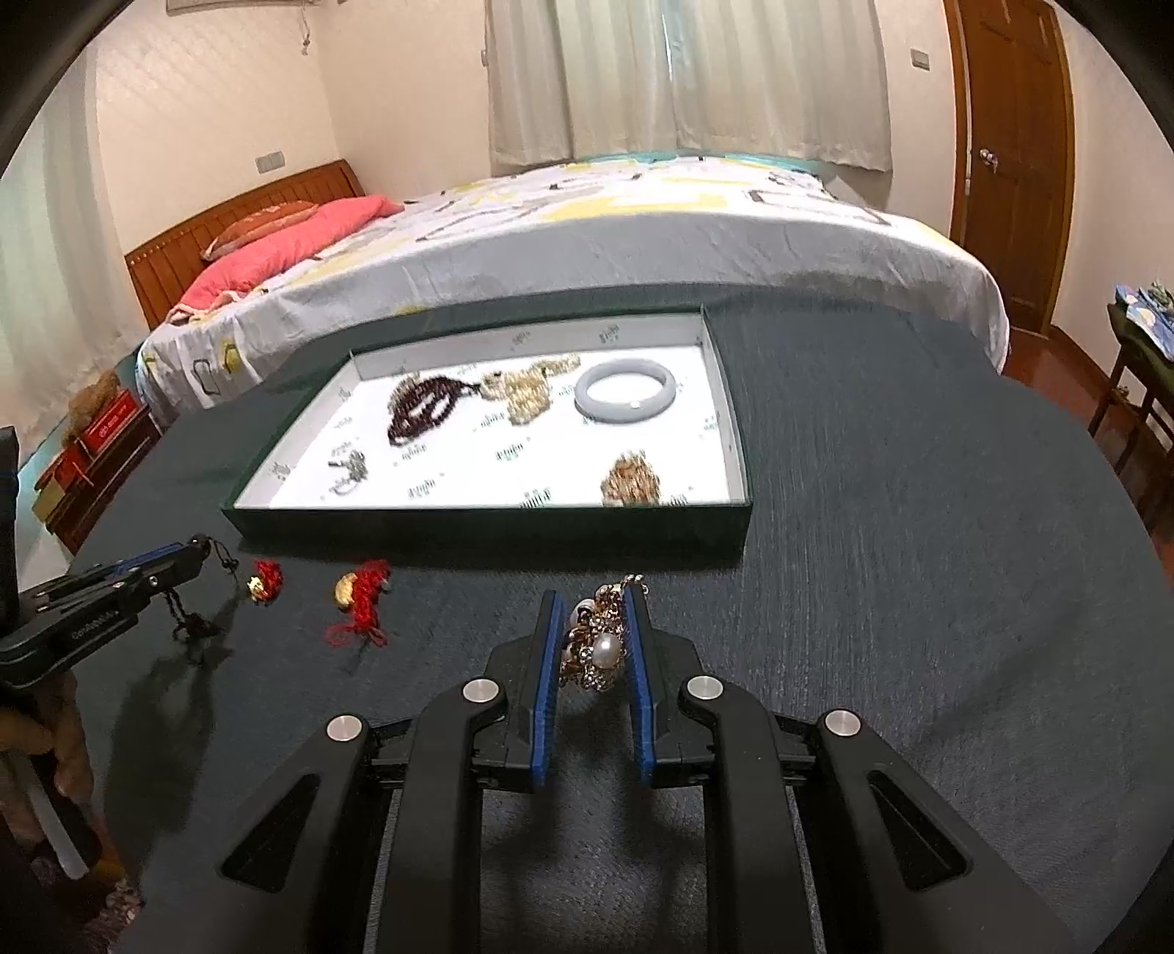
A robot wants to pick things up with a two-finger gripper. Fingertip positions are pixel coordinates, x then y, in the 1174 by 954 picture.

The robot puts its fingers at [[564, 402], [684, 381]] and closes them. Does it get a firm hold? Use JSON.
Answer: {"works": true}

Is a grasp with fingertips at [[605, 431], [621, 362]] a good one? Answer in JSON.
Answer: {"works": true}

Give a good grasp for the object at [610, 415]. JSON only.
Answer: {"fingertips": [[569, 393], [685, 393]]}

